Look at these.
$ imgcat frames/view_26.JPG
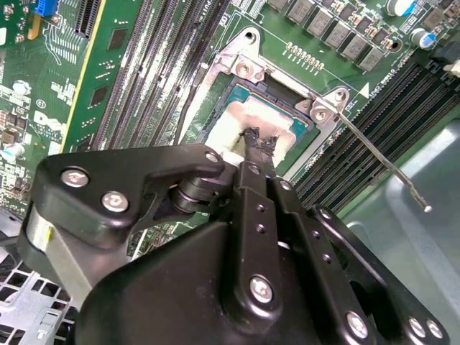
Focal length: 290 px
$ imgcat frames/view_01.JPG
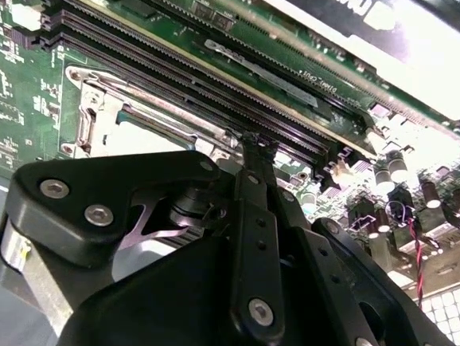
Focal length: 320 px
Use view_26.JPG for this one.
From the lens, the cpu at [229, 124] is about 0.152 meters away.
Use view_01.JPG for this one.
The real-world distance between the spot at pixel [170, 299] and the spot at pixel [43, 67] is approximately 0.142 meters.
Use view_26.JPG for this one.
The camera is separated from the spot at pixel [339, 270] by 0.082 meters.
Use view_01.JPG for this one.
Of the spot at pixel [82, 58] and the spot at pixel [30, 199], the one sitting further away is the spot at pixel [82, 58].
